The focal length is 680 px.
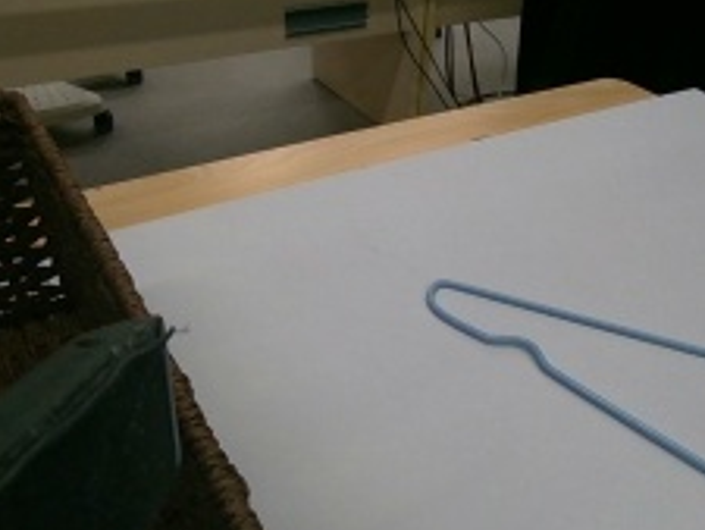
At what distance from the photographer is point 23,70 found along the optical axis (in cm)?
132.5

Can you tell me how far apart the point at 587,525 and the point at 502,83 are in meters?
1.890

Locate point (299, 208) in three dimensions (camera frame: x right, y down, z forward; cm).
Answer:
(-3.5, -3.8, 47.0)

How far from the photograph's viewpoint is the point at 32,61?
1325 mm

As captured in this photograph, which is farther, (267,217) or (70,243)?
(267,217)

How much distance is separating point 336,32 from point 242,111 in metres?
0.450

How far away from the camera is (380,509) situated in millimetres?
277

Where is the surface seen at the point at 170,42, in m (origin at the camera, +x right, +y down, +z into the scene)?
(-0.363, -0.448, 1.436)

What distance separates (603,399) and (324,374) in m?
0.140

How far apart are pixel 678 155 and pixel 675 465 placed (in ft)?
1.115

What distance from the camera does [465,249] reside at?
43.3cm

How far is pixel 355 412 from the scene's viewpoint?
0.321 metres

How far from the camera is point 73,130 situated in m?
1.850

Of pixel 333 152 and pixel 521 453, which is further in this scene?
pixel 333 152

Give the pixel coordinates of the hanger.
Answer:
(621, 399)

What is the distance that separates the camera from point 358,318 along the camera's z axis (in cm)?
37.8

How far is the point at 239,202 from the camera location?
474 millimetres

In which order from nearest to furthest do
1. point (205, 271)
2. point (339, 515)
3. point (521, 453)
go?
point (339, 515), point (521, 453), point (205, 271)
